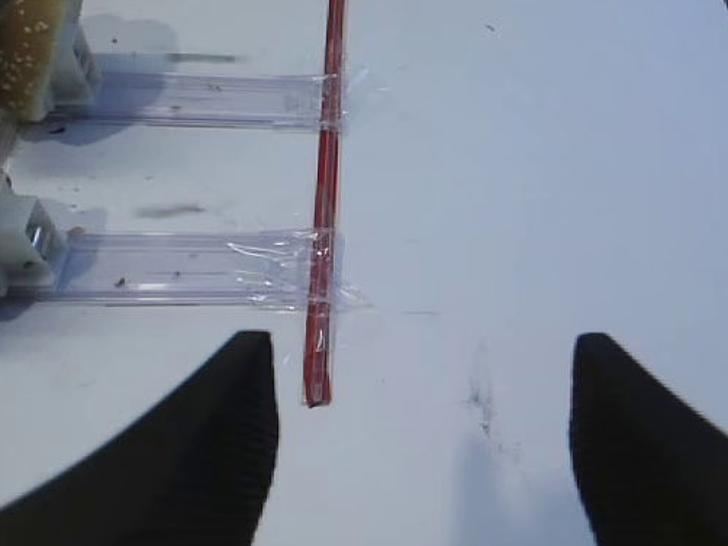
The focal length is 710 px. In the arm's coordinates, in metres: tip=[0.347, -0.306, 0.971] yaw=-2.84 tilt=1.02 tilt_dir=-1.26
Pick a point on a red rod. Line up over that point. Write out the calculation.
Red rod: pixel (331, 142)
Spot straight below the gripper: (419, 539)
Offset right in the picture ≈ -0.047 m
Offset up in the picture ≈ 0.183 m
Picture right, in the arm's axes = (cos(yaw), sin(yaw)) = (cos(-2.84), sin(-2.84)) = (-0.955, -0.297)
Picture up, in the arm's axes = (-sin(yaw), cos(yaw)) = (0.297, -0.955)
Move = offset right × picture right + offset up × picture up = -0.047 × (-0.955, -0.297) + 0.183 × (0.297, -0.955) = (0.099, -0.161) m
New position = tip + move = (0.347, -0.306) + (0.099, -0.161) = (0.446, -0.467) m
Length of the move = √(0.099² + (-0.161)²) = 0.189 m
Lined up before moving (within 0.02 m)? 0.189 ≥ 0.02, so no
